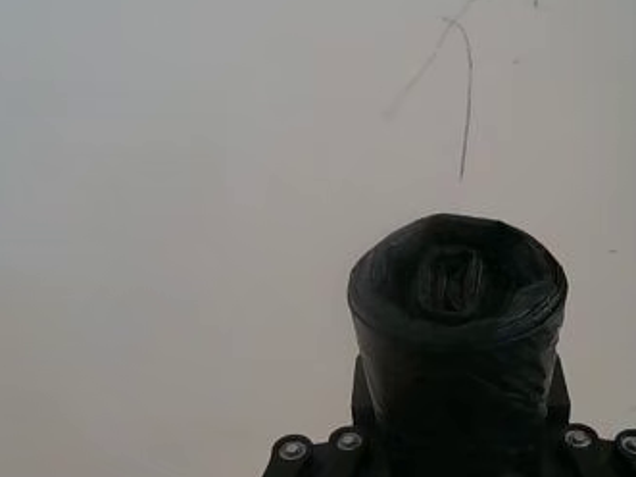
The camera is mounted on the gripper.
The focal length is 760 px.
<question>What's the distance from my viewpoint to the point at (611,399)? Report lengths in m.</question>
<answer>From where the picture was taken, the point at (611,399) is about 0.749 meters away.</answer>
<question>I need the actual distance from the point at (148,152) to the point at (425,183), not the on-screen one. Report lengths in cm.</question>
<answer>distance from the point at (148,152) to the point at (425,183) is roughly 20.8 centimeters</answer>
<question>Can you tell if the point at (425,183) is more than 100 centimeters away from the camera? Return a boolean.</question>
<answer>False</answer>
